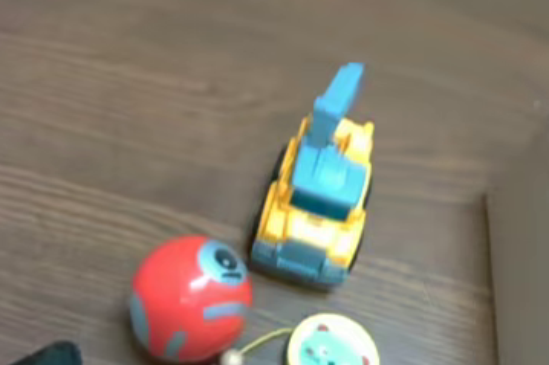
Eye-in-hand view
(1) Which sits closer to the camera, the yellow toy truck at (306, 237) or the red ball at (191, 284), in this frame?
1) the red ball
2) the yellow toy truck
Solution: 1)
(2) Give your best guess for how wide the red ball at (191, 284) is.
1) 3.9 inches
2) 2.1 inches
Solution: 2)
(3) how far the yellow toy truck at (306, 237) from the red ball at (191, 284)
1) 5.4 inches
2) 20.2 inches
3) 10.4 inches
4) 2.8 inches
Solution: 4)
